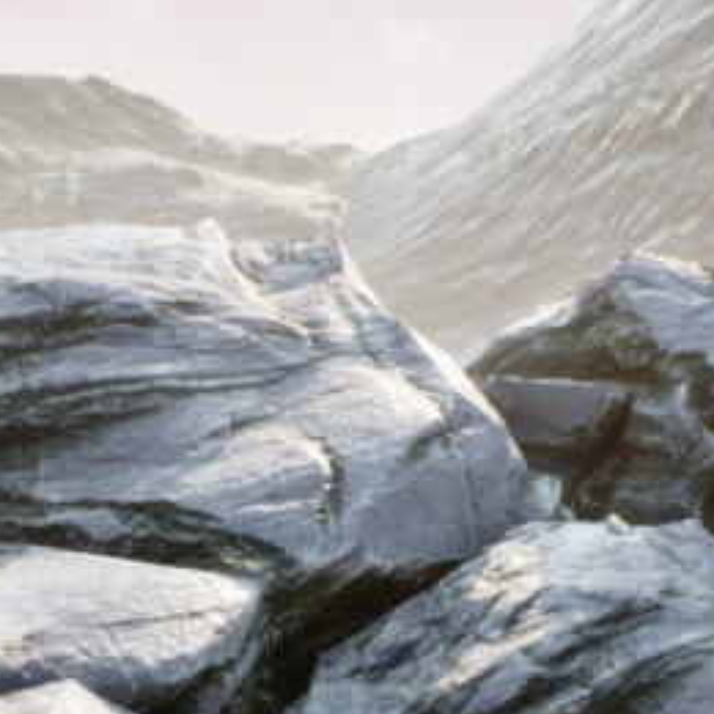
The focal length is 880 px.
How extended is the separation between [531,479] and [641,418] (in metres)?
3.50

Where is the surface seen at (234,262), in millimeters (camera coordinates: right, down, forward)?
(-2381, -1727, 17366)

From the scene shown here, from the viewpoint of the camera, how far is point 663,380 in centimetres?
1645

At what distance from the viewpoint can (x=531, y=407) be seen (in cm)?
1725

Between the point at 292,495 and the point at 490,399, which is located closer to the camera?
the point at 292,495

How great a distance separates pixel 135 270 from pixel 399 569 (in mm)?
8182

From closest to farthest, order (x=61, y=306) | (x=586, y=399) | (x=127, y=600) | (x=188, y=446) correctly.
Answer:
1. (x=127, y=600)
2. (x=188, y=446)
3. (x=61, y=306)
4. (x=586, y=399)

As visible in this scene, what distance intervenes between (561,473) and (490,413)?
13.5 ft

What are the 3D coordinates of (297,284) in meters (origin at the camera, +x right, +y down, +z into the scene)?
(-1.13, -1.27, 16.91)

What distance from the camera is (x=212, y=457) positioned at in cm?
1212

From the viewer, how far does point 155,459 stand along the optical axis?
39.9 ft

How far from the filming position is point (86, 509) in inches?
440

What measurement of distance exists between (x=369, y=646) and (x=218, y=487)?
2834 mm

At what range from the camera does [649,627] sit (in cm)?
1014

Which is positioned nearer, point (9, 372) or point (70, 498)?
point (70, 498)

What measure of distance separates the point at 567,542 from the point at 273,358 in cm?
553

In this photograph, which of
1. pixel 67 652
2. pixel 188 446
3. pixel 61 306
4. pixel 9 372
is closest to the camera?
pixel 67 652

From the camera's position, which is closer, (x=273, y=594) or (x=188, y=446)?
(x=273, y=594)

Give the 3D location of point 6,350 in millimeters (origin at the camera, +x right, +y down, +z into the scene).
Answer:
(-5467, -30, 13770)

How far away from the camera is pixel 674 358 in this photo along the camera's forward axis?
1609 centimetres

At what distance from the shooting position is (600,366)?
18.1 m

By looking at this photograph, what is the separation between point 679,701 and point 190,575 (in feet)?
18.3

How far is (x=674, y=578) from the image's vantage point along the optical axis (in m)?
11.1
